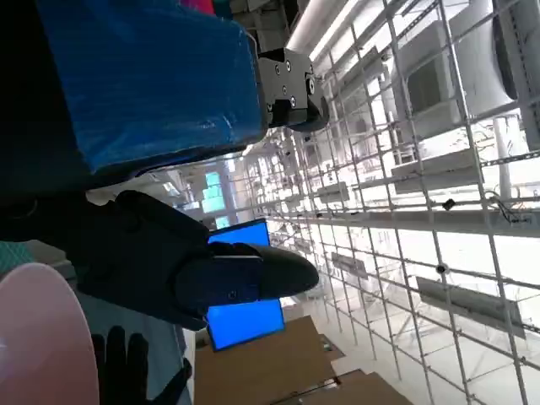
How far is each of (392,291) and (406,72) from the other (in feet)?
7.384

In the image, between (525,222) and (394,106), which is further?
(394,106)

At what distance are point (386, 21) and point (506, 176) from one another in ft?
5.486

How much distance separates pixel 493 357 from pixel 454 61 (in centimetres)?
230.4

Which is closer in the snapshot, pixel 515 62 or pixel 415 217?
pixel 515 62

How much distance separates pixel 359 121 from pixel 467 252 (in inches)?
68.34

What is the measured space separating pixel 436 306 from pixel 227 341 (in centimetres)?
239.6

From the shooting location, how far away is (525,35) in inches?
74.87

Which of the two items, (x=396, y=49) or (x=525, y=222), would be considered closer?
(x=525, y=222)

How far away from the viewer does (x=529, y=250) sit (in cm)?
216.6

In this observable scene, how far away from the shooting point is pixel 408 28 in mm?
2636

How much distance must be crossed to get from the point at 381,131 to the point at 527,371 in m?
2.209

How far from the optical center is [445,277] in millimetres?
2887

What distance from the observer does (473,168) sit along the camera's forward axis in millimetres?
2377

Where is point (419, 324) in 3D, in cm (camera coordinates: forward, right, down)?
(333.8, 153.2, 121.6)

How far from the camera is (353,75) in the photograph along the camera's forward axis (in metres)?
3.557

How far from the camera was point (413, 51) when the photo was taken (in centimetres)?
269.3

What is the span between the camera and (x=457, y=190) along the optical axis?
8.441 feet

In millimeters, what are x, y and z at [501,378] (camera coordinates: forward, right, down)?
(2526, 1792, 1338)

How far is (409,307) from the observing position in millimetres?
3397

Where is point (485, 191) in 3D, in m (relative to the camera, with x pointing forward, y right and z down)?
(2.302, 1.520, -0.096)
